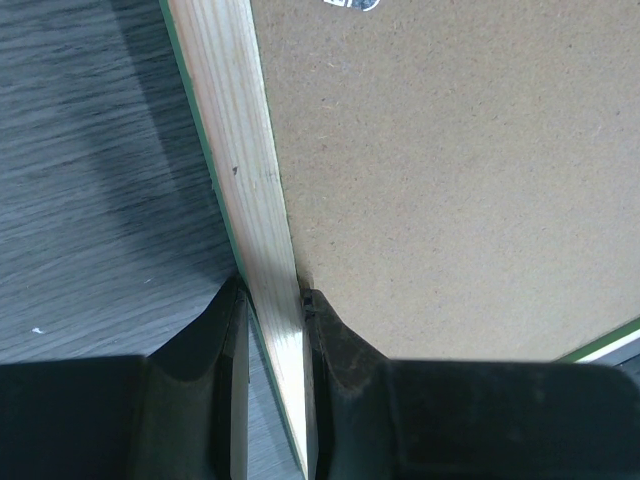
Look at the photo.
The estimated depth of the surface at (242,249) from the camera is 0.125 m.
The depth at the surface at (16,222) is 0.104 m.
Measured in 3D, the distance from the surface at (9,347) to the surface at (14,286) is 0.025 m.
Of the surface at (119,21) and the surface at (14,286), nearest the camera position is the surface at (119,21).
The estimated depth of the surface at (381,90) from the camera is 0.119 m.
Of the surface at (311,33) and the surface at (9,347), the one sitting further away is the surface at (9,347).
As the crow flies, the surface at (381,90) to the surface at (311,33) is 0.026 m.
